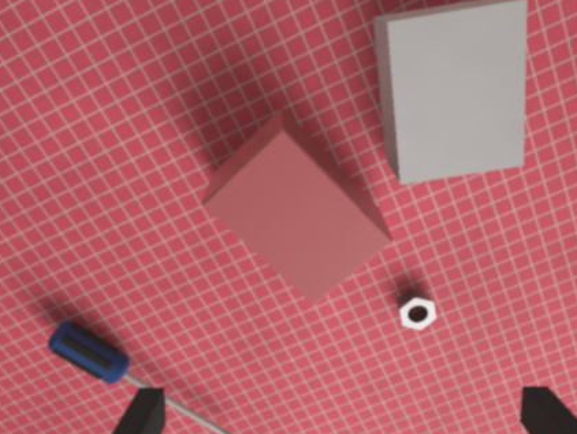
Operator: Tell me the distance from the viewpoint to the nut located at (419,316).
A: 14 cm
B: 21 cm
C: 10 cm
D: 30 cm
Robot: D
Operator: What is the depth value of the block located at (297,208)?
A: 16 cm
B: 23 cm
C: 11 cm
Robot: B
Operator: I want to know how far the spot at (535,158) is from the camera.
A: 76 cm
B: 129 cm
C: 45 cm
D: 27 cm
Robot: D
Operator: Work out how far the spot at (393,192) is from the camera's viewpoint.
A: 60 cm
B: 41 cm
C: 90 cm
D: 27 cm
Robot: D
